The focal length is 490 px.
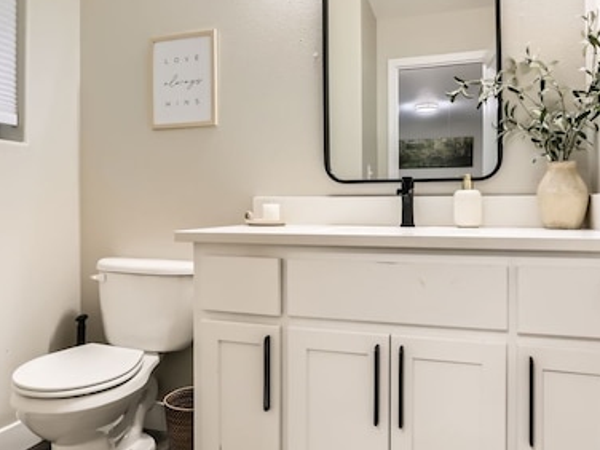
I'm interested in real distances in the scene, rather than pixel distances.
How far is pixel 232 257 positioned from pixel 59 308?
1.16m

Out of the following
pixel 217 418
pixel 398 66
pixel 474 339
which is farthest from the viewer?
pixel 398 66

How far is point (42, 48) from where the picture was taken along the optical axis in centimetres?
208

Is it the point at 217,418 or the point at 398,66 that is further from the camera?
the point at 398,66

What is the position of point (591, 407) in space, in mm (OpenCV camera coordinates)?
(685, 429, 1152)

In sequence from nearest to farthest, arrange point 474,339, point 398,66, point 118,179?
point 474,339, point 398,66, point 118,179

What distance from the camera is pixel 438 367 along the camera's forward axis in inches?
49.6

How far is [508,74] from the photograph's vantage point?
165cm

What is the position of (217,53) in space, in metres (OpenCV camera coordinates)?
(-0.34, -0.72, 2.02)

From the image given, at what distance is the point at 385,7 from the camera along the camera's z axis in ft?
5.85

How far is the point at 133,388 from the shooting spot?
5.66 feet

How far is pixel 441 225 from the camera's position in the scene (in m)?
1.71

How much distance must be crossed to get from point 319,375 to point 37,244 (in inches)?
55.1

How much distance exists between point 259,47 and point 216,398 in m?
1.34

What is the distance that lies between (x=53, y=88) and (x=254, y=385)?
1.59 metres

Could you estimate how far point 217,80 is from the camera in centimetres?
202

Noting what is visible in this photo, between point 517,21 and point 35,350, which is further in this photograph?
point 35,350

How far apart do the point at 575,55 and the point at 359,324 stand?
45.2 inches

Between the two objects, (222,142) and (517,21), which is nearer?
(517,21)

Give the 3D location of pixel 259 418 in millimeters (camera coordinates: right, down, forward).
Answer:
(-118, 563, 1427)

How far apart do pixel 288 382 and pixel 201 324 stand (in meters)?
0.32

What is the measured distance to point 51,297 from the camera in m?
2.14

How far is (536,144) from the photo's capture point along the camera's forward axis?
1618mm
